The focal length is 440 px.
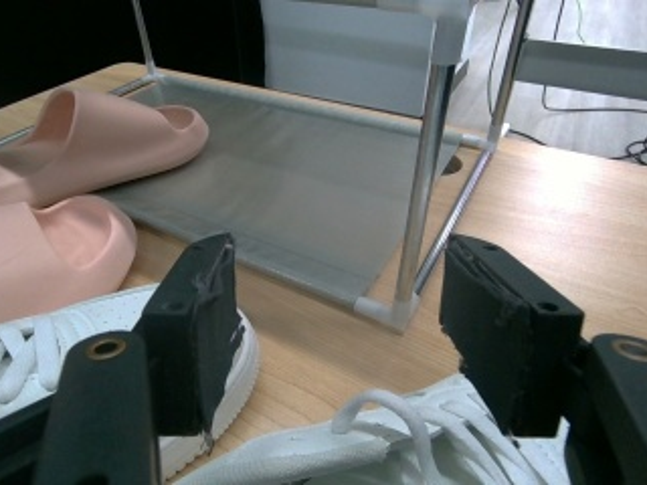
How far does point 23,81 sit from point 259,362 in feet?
4.20

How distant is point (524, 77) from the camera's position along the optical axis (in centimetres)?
157.3

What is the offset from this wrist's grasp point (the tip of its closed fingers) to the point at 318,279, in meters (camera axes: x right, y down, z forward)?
(-0.007, 0.020, 0.198)

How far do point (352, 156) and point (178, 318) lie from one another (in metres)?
0.39

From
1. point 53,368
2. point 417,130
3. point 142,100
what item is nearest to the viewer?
point 53,368

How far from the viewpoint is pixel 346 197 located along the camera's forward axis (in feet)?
1.27

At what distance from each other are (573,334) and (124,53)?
1.61 m

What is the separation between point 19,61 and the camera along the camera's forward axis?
3.679ft

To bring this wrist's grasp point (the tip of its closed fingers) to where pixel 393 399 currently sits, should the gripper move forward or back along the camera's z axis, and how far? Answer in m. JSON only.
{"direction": "forward", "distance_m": 0.020}

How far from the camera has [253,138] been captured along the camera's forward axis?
476mm

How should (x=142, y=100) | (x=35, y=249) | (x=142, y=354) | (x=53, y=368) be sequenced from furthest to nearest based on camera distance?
(x=142, y=100), (x=35, y=249), (x=53, y=368), (x=142, y=354)

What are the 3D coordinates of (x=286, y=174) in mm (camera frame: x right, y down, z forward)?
(-36, -64, 419)

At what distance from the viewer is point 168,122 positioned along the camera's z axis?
42.7 centimetres

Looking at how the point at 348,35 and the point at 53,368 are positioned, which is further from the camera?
the point at 348,35

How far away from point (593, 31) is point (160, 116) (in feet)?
9.92

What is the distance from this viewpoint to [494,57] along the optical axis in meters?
2.44

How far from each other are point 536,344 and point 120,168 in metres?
0.39

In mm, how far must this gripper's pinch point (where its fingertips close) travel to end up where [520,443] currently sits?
101

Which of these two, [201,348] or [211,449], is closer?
[201,348]

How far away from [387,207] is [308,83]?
5.552 ft

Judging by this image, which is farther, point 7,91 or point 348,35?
point 348,35

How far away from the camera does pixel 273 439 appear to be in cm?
12.5

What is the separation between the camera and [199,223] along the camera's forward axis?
0.36 m

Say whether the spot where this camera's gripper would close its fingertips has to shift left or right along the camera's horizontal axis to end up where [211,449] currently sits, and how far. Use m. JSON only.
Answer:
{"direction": "left", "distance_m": 0.061}

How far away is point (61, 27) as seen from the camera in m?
1.19

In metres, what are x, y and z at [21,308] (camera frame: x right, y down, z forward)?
(-0.179, 0.039, 0.251)

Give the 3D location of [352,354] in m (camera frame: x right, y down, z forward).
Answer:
(0.017, 0.068, 0.268)
